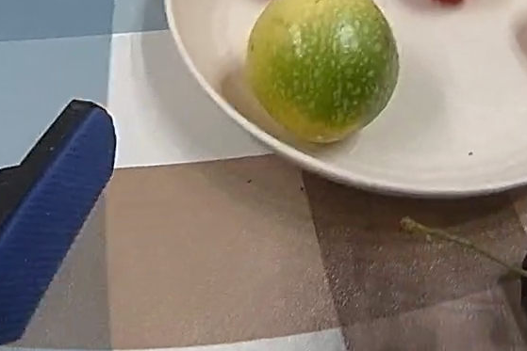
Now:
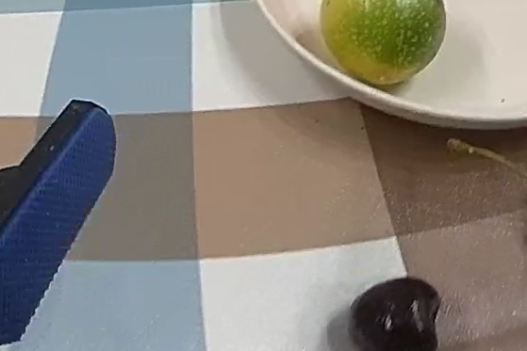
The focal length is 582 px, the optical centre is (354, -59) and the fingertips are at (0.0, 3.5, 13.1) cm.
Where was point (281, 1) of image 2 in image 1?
[208, 31]
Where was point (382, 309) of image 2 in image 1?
out of view
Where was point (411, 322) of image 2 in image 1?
out of view
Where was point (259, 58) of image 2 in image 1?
[183, 103]
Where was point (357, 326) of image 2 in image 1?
out of view
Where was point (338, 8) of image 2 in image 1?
[264, 55]
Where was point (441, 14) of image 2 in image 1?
[391, 55]
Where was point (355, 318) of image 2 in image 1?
out of view
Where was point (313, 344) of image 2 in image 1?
out of view
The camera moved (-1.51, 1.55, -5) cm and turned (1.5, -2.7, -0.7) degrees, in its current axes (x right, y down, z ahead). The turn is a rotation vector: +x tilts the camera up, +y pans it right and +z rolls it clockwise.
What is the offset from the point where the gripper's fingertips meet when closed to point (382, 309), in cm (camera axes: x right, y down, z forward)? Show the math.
In image 1: out of view, so can't triangulate
Depth ≈ 16.1 cm
Right of the camera ≈ 0.9 cm
Down from the camera ≈ 12.0 cm
From the fingertips = (right, down, depth) − fingertips = (0.9, 12.0, 16.1) − (0.0, 3.5, 13.1) = (0.9, 8.5, 3.0) cm
If I closed now, would that point be between the fingertips? no
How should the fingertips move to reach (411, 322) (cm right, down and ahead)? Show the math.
In image 1: out of view, so can't triangulate
Depth ≈ 15.7 cm
Right of the camera ≈ 1.9 cm
Down from the camera ≈ 12.3 cm
From the fingertips = (right, down, depth) − fingertips = (1.9, 12.3, 15.7) − (0.0, 3.5, 13.1) = (1.9, 8.8, 2.6) cm
If I closed now, would that point be between the fingertips? no
